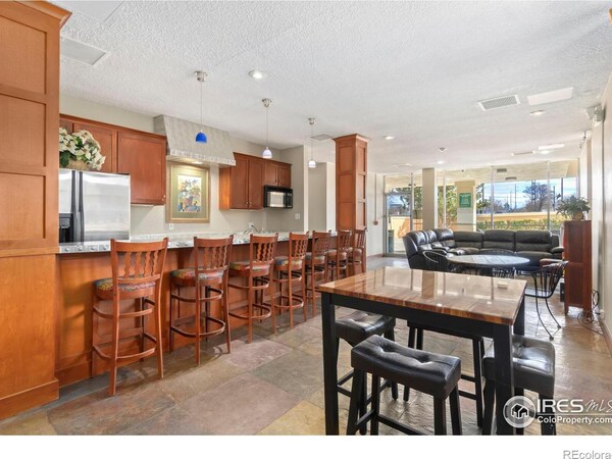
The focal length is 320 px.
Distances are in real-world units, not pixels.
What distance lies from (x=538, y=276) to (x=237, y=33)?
24.8 ft

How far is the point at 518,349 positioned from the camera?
1.62 metres

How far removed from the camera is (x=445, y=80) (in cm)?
345

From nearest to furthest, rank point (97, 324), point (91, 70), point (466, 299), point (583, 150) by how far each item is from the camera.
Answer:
point (466, 299) < point (97, 324) < point (91, 70) < point (583, 150)

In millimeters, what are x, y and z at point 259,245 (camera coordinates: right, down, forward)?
(-473, 161, 3250)

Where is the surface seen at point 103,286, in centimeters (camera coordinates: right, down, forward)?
(-149, 42, 234)

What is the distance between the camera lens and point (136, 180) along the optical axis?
14.5 feet

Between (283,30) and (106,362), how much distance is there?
302 centimetres

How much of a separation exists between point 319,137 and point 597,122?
3804 millimetres

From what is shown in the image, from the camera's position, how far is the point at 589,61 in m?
3.07

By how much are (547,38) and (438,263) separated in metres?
3.65

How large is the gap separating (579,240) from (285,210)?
15.7 feet

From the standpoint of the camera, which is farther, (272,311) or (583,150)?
(583,150)

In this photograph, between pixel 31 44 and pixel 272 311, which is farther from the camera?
pixel 272 311

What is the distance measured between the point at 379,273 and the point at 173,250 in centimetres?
195

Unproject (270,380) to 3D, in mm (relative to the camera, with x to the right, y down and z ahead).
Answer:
(-268, 1147, 2426)

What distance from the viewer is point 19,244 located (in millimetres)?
2036

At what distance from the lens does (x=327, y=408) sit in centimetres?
172

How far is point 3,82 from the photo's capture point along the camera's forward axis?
1981 mm

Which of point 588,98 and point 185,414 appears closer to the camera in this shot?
point 185,414

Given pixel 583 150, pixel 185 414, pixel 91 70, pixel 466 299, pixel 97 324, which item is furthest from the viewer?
pixel 583 150

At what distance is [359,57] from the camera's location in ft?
9.72

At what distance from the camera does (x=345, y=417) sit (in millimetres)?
1980
